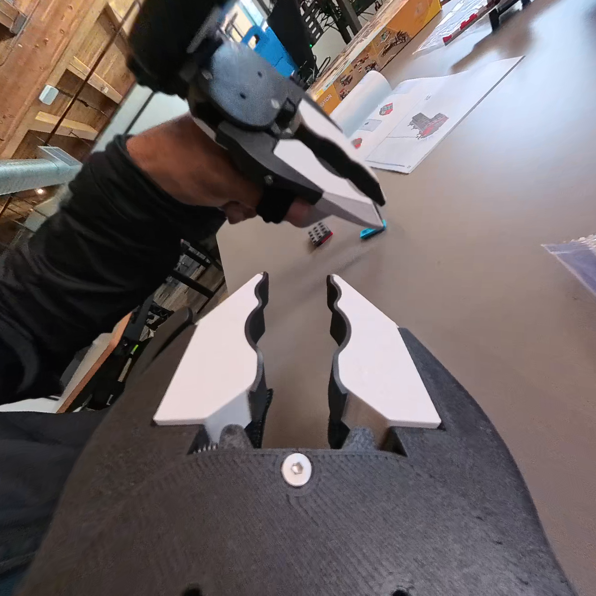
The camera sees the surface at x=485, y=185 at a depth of 17.4 cm.
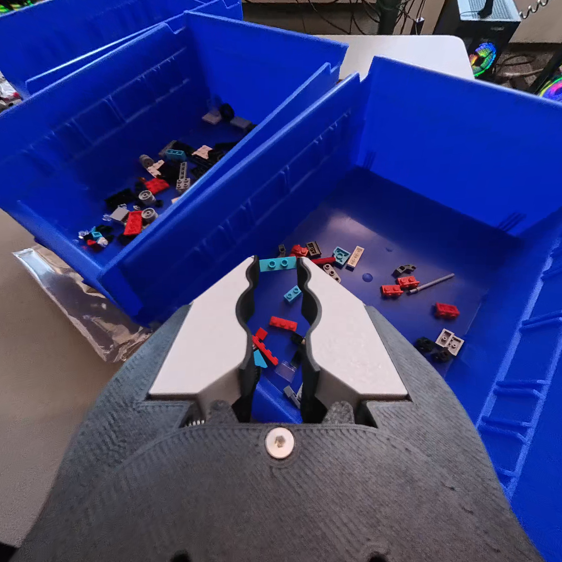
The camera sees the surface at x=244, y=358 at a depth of 7.3 cm.
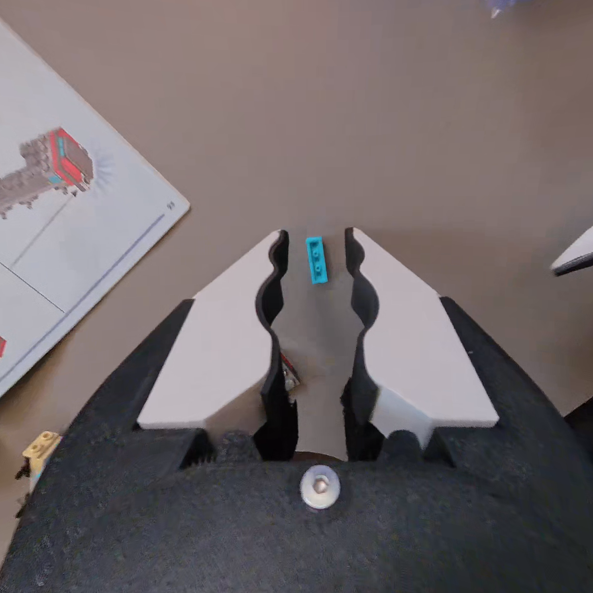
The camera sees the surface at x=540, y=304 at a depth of 17.3 cm.
